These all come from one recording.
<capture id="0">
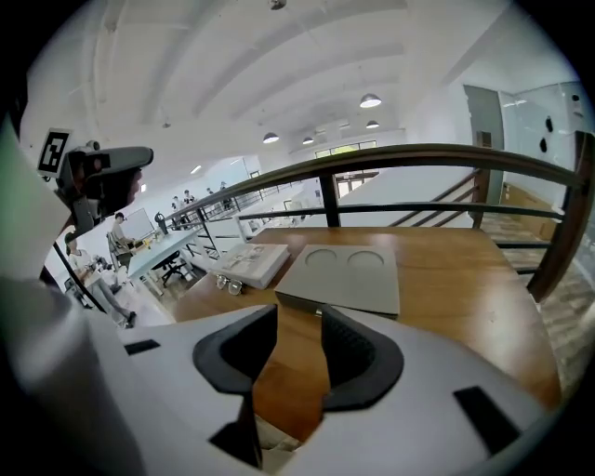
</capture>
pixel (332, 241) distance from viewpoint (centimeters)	51.2
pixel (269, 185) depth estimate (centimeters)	72.2
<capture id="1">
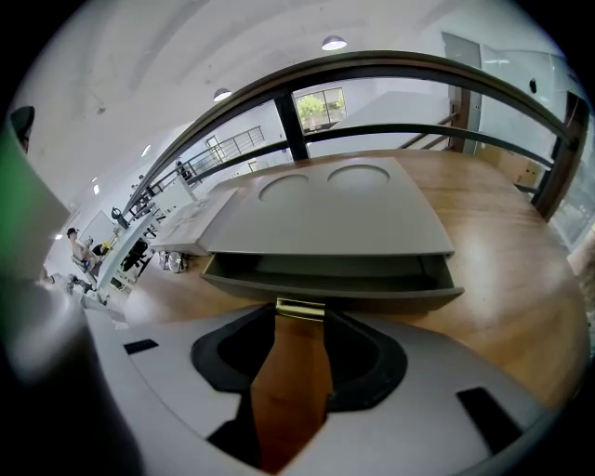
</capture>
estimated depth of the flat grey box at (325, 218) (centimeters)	13.8
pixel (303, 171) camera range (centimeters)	22.8
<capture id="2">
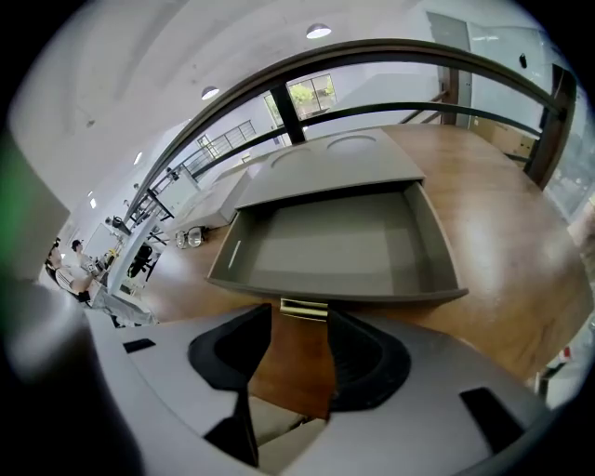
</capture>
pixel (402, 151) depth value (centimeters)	14.7
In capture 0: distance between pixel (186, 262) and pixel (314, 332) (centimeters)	288.4
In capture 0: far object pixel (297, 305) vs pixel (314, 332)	pixel (297, 305)
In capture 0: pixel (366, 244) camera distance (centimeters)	43.8
